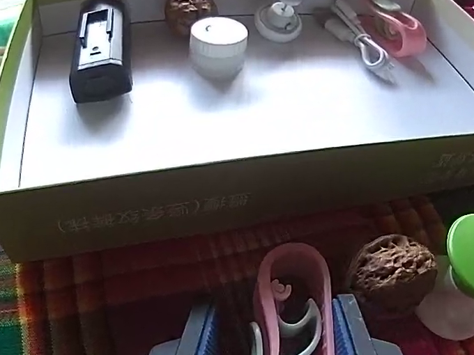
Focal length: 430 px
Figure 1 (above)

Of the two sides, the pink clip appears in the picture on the right.
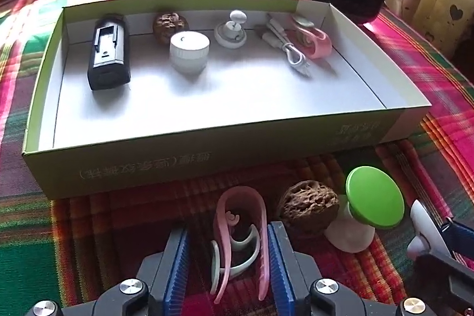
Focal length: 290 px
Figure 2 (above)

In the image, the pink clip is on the right.
